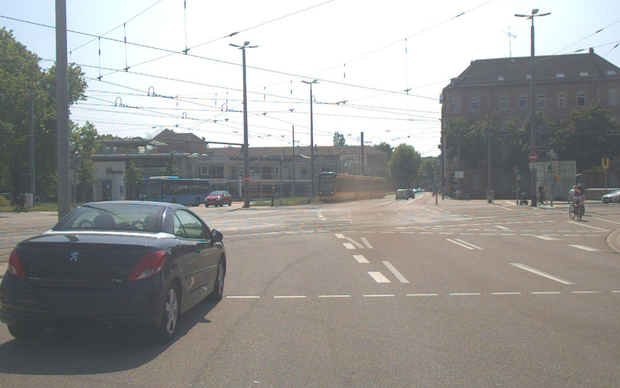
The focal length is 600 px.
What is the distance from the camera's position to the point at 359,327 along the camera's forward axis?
6.96 meters

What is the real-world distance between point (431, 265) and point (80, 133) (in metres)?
69.8

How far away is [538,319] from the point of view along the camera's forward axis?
25.2 feet

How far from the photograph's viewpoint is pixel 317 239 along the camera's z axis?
61.2 ft

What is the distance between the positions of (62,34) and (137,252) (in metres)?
8.00

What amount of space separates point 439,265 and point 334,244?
485 cm

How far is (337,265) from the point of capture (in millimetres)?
13068

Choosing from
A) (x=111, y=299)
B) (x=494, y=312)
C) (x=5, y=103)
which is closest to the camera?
(x=111, y=299)

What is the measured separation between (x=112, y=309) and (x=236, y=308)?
279 cm

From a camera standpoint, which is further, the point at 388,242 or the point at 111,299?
the point at 388,242

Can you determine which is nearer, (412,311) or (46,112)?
(412,311)

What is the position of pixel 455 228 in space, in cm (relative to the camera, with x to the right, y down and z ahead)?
(565, 128, 2360)

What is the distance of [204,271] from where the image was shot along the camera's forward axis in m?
7.34

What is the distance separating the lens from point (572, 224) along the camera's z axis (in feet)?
85.2

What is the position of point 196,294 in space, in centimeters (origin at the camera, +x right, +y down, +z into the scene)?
(-134, 113, 711)

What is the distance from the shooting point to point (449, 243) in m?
18.0

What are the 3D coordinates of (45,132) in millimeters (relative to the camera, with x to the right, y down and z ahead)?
(-30022, -6684, 68078)

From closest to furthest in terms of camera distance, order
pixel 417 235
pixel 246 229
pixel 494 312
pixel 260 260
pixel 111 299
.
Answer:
pixel 111 299, pixel 494 312, pixel 260 260, pixel 417 235, pixel 246 229

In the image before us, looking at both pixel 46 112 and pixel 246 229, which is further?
pixel 46 112

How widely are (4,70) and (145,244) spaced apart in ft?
226

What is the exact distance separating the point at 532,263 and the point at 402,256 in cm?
298

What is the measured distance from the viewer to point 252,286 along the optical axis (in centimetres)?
1015

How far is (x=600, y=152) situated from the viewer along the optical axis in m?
77.7
